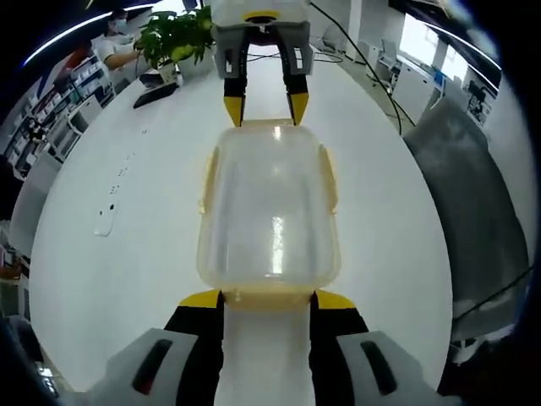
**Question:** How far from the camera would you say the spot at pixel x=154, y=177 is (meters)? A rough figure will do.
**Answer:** 0.25

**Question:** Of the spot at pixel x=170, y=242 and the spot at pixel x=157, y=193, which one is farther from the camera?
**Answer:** spot at pixel x=157, y=193

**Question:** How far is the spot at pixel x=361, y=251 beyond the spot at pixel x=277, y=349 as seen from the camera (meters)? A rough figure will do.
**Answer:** 0.05

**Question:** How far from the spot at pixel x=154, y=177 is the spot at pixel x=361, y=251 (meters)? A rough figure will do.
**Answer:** 0.33

